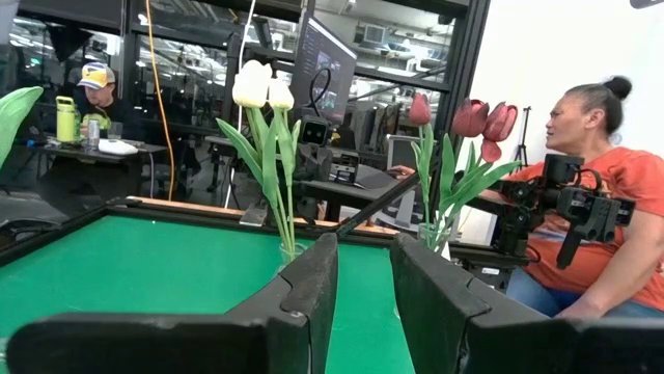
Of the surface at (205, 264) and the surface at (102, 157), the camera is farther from the surface at (102, 157).
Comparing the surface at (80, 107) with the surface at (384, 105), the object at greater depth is the surface at (384, 105).
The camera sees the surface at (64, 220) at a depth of 2.0 feet.
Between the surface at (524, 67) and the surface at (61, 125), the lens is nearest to the surface at (61, 125).
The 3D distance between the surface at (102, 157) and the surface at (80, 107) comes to 2.6 feet.
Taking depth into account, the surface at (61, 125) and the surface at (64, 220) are 5.7 feet apart.
